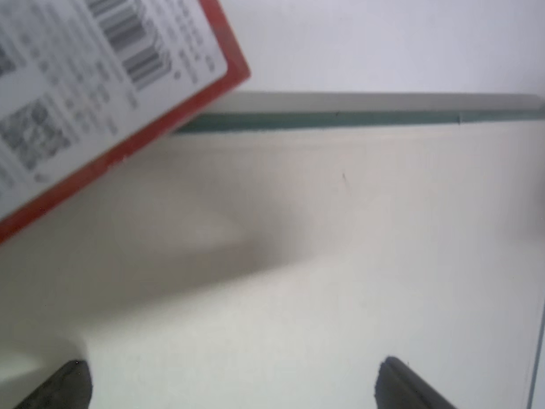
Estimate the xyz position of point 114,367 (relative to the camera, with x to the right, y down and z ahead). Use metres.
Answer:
(-0.058, 0.056, 0.103)

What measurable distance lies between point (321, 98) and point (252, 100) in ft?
0.10

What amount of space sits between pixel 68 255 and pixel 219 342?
0.07m

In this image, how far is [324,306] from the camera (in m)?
0.14

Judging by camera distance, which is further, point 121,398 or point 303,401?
point 303,401

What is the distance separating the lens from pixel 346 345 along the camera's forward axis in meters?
0.16

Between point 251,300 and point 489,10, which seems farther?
point 489,10

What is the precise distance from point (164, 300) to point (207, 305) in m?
0.02

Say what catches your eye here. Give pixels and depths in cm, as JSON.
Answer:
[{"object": "board", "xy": [319, 264], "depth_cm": 13.9}]

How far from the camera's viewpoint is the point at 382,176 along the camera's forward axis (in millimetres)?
149

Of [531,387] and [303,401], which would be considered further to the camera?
[531,387]

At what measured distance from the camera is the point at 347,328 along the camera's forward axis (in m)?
0.15

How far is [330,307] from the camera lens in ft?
0.48

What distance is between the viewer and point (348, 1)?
0.13 m

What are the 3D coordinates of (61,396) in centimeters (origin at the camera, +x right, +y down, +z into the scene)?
(-5.7, 4.8, 7.3)

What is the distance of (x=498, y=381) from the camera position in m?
0.24

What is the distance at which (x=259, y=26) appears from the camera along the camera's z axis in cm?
10.7

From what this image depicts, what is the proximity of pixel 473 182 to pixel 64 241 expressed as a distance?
205 mm
